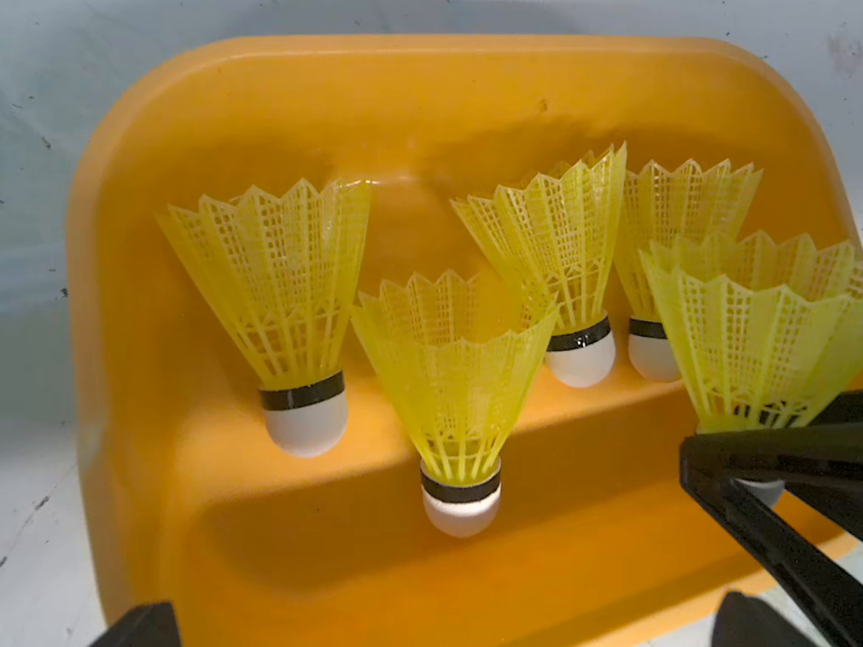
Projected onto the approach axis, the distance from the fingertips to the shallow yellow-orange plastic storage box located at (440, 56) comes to 11.7 cm.
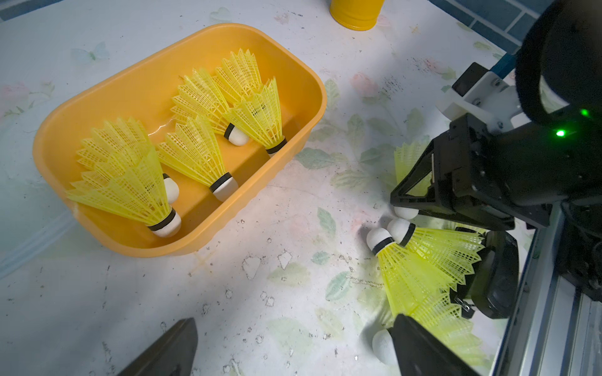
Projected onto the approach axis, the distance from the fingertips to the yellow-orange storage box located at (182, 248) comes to 6.4 cm.
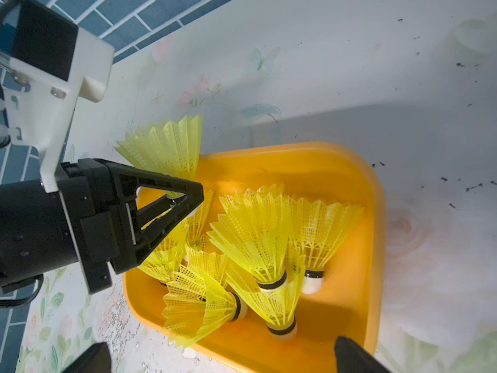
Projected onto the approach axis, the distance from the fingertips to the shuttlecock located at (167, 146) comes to 14.9 cm.
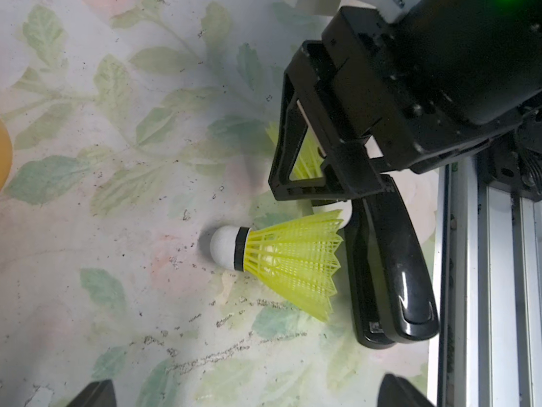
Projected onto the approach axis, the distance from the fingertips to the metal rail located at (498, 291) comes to 12.6 cm.
